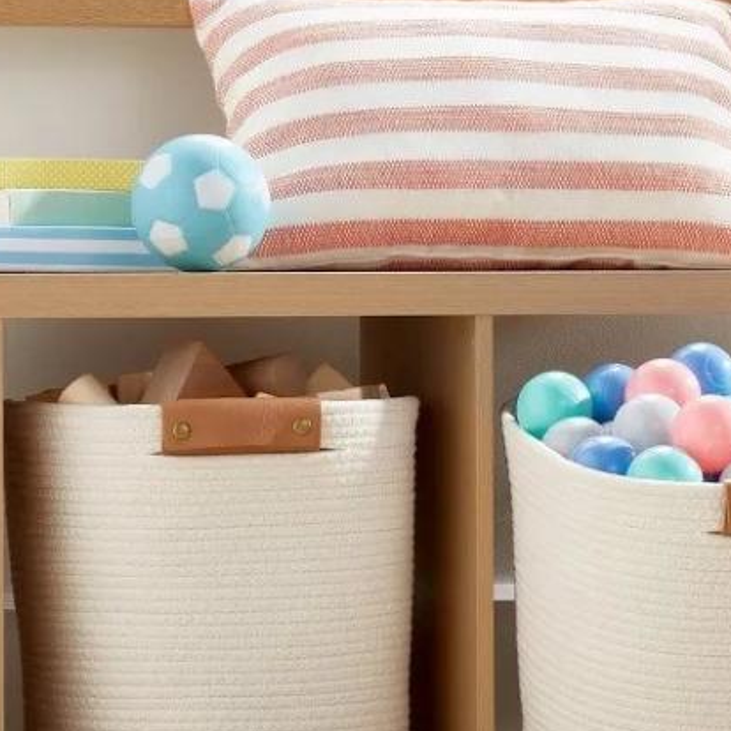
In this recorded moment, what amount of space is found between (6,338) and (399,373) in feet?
1.32

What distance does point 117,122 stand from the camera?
491 cm

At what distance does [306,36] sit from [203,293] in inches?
20.6

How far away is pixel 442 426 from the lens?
14.4 ft

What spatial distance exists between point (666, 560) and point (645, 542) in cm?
2

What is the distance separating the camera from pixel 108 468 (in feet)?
13.4

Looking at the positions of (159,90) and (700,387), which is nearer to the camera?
(700,387)

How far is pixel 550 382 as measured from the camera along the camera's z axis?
13.6 feet

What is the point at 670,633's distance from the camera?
12.8ft

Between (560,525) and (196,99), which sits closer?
(560,525)

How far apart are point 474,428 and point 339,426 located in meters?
0.13

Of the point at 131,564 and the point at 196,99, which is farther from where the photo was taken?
the point at 196,99

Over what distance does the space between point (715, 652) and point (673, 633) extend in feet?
0.12

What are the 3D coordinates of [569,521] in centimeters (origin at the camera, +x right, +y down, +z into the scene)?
(17, 13, 399)

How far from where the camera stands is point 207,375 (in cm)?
421

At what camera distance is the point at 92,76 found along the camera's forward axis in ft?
16.1

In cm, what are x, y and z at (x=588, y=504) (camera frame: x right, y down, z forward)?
(18, 11, 395)

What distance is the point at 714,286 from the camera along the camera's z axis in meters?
4.24

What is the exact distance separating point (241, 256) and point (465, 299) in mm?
199

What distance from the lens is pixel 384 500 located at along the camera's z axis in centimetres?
420

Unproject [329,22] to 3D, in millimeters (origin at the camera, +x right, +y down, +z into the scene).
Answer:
(-34, -321, 4539)
